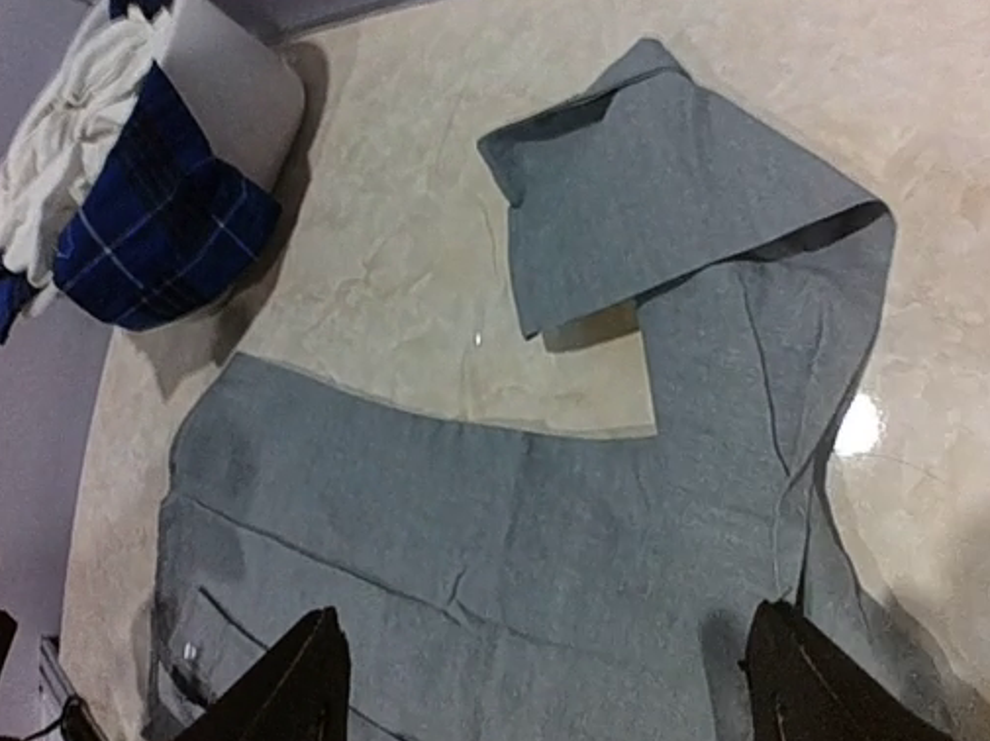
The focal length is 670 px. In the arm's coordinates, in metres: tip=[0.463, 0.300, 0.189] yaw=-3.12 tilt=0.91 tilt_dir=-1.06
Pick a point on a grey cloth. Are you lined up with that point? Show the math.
Grey cloth: pixel (547, 596)
Going straight down, the gripper lands at: (778, 565)
Offset right in the picture ~ -0.103 m
Offset up in the picture ~ -0.011 m
Picture right, in the arm's axes = (cos(yaw), sin(yaw)) = (cos(-3.12), sin(-3.12)) = (-1.000, -0.022)
Picture up, in the arm's axes = (-sin(yaw), cos(yaw)) = (0.022, -1.000)
Move = offset right * picture right + offset up * picture up = -0.103 * (-1.000, -0.022) + (-0.011) * (0.022, -1.000) = (0.103, 0.013) m
New position = tip + move = (0.463, 0.300) + (0.103, 0.013) = (0.566, 0.313) m
Distance to move = sqrt(0.103**2 + 0.013**2) = 0.104 m
Lined up (within 0.02 m)? 0.104 >= 0.02, so no
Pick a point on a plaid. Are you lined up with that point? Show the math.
Plaid: pixel (169, 226)
Going straight down, the gripper lands at: (778, 565)
Offset right in the picture ~ -0.316 m
Offset up in the picture ~ 0.193 m
Picture right, in the arm's axes = (cos(yaw), sin(yaw)) = (cos(-3.12), sin(-3.12)) = (-1.000, -0.022)
Picture up, in the arm's axes = (-sin(yaw), cos(yaw)) = (0.022, -1.000)
Move = offset right * picture right + offset up * picture up = -0.316 * (-1.000, -0.022) + 0.193 * (0.022, -1.000) = (0.320, -0.186) m
New position = tip + move = (0.463, 0.300) + (0.320, -0.186) = (0.783, 0.114) m
Distance to move = sqrt(0.320**2 + (-0.186)**2) = 0.370 m
Lined up (within 0.02 m)? 0.370 >= 0.02, so no
